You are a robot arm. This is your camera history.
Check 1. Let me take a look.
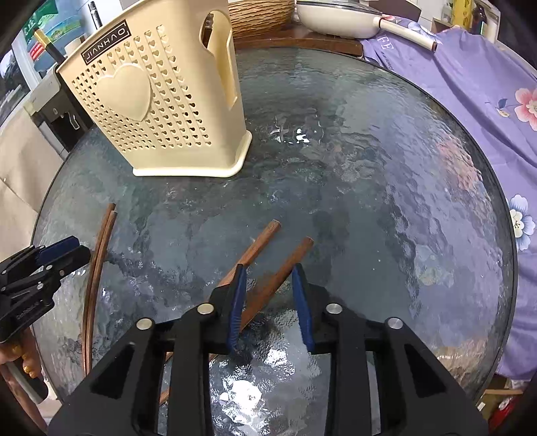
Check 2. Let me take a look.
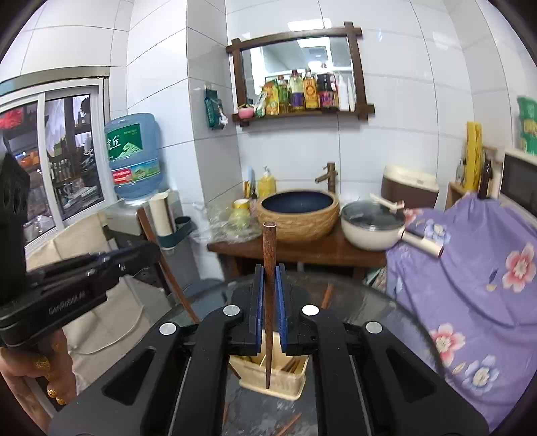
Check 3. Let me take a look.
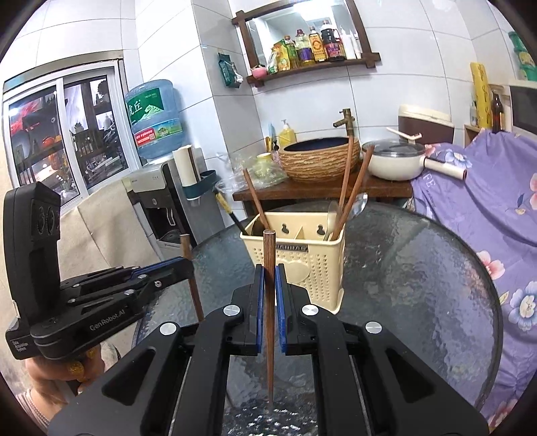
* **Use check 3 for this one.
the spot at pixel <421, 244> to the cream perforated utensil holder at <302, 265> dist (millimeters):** 324
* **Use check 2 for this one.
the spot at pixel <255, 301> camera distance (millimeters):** 84
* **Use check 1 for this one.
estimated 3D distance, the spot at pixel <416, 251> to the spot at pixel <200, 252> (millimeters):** 164
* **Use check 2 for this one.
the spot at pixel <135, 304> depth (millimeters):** 999
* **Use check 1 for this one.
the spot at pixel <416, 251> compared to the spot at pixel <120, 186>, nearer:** spot at pixel <416, 251>
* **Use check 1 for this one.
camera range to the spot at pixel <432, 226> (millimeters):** 134
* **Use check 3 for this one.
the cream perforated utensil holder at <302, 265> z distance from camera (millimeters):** 270
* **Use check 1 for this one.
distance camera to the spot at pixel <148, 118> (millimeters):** 123
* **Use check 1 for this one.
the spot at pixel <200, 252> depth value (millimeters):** 145
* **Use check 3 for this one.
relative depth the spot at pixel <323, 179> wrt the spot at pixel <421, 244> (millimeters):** 450
